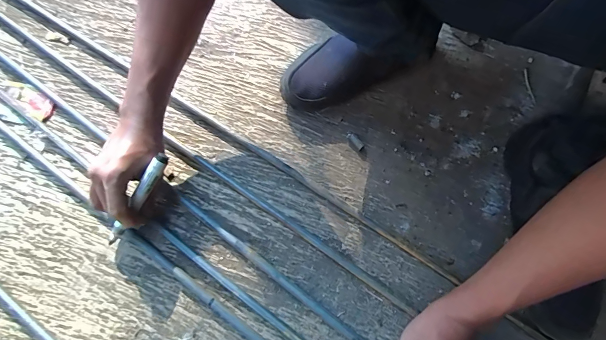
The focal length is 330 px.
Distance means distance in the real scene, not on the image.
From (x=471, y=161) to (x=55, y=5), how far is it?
72.8cm

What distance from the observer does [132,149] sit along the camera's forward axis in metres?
0.387

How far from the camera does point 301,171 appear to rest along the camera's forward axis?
472mm

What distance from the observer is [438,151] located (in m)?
0.487

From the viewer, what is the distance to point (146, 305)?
408 millimetres

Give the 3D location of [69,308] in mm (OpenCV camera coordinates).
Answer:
(-283, 168, 405)

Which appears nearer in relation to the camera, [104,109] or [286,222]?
[286,222]

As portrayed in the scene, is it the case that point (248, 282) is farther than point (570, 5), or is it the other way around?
point (248, 282)

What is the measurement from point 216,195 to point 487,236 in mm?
366

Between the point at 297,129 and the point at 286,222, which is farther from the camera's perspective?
the point at 297,129

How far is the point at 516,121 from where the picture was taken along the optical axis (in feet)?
1.663

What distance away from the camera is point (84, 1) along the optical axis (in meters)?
0.581

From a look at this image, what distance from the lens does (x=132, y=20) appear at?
569 mm

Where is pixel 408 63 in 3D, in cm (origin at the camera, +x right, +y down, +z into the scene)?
(17.4, -17.6, 55.2)

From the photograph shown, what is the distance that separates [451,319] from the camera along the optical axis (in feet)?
1.069

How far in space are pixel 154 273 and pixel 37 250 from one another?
0.515 ft

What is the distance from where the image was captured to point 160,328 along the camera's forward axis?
0.399 meters

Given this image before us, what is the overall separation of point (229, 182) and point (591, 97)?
1.690ft

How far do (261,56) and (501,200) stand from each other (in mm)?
420

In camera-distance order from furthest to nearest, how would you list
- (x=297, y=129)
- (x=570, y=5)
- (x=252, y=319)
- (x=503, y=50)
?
(x=503, y=50) > (x=297, y=129) > (x=252, y=319) > (x=570, y=5)

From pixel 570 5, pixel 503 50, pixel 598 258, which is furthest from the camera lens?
pixel 503 50

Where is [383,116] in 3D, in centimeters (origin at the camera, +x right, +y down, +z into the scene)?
(12.3, -8.1, 50.7)

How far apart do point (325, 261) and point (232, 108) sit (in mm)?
265
